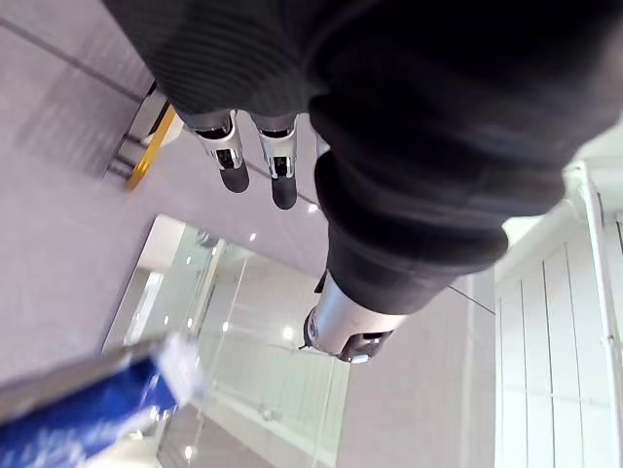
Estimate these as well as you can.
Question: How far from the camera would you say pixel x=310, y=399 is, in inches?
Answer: 29

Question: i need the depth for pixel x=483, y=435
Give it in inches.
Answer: 46

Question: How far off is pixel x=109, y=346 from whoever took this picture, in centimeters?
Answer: 46

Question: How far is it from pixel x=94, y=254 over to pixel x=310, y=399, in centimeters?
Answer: 56

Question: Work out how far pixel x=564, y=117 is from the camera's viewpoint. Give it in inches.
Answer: 2

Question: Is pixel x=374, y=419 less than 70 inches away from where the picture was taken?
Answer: Yep

